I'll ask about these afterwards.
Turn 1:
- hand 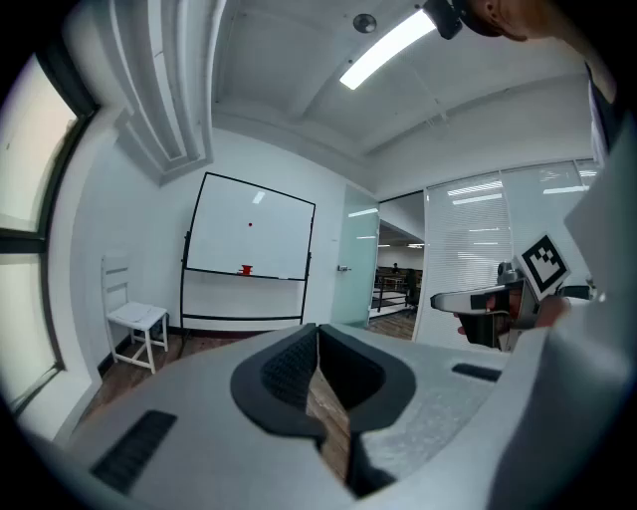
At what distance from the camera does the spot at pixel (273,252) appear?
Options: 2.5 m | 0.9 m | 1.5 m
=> 1.5 m
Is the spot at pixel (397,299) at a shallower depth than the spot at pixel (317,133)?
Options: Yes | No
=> No
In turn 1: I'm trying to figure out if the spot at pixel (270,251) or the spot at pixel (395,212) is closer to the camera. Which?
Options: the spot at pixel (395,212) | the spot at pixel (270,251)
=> the spot at pixel (270,251)
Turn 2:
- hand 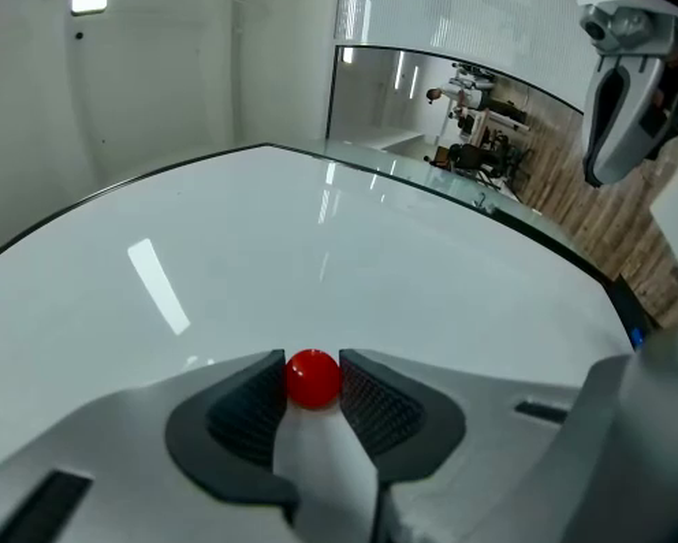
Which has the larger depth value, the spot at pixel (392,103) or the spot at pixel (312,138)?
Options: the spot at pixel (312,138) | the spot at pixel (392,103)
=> the spot at pixel (392,103)
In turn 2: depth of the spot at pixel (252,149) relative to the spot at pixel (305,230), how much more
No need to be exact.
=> 0.2 m
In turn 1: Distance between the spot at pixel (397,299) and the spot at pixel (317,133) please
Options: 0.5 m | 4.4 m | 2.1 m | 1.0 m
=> 4.4 m
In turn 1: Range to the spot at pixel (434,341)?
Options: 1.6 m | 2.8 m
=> 1.6 m
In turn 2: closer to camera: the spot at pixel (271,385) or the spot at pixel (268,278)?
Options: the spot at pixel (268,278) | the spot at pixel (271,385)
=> the spot at pixel (271,385)
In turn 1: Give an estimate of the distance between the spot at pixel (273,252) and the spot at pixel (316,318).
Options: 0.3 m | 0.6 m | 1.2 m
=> 1.2 m
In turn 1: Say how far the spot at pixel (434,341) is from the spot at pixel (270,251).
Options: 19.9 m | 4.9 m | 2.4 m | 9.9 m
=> 2.4 m
